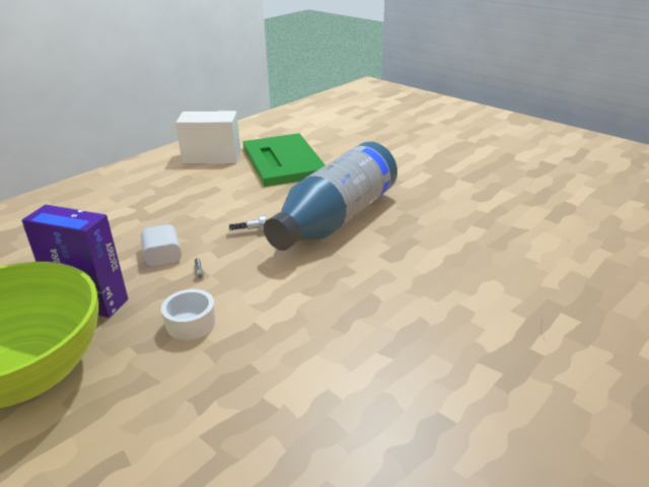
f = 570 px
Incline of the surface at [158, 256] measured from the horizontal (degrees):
90
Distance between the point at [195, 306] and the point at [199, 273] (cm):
4.2
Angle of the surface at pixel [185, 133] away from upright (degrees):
0
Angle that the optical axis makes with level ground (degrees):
32
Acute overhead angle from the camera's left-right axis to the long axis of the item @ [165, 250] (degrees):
71
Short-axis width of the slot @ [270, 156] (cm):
1.2
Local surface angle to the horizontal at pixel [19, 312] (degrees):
50
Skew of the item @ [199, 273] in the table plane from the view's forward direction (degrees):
15
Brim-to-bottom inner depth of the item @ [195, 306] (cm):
1.4
